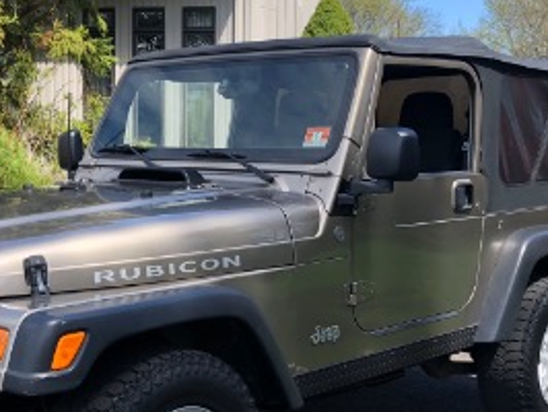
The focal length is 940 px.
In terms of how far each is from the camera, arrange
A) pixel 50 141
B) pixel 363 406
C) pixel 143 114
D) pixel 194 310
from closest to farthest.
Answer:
pixel 194 310 → pixel 143 114 → pixel 363 406 → pixel 50 141

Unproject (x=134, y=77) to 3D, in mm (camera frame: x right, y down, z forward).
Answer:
(-704, -651, 4790)

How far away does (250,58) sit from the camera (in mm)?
4320

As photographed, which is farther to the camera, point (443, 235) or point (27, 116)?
point (27, 116)

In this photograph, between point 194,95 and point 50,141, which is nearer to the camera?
point 194,95

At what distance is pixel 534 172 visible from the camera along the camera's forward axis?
16.8 feet

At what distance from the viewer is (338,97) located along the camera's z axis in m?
3.98

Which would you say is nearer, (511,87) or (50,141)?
(511,87)

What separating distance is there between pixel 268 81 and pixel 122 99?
3.03 feet

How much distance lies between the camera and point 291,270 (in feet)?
11.8

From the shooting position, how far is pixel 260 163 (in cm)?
405

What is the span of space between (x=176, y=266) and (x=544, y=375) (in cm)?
270

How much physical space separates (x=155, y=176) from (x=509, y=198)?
1.88 metres

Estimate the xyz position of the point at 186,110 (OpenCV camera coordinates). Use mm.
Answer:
(-414, -453, 4471)

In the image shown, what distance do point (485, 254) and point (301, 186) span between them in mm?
1298

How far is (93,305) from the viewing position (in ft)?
9.80

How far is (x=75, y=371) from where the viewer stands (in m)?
2.82

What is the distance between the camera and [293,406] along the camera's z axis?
3.58 meters

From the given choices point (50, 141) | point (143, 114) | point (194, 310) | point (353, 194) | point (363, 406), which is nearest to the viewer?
point (194, 310)

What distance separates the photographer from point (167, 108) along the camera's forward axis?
459cm

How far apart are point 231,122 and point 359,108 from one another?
65 cm

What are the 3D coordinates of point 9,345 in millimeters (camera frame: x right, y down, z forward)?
(-788, 415, 2797)

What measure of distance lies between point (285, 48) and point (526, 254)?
1.66 m
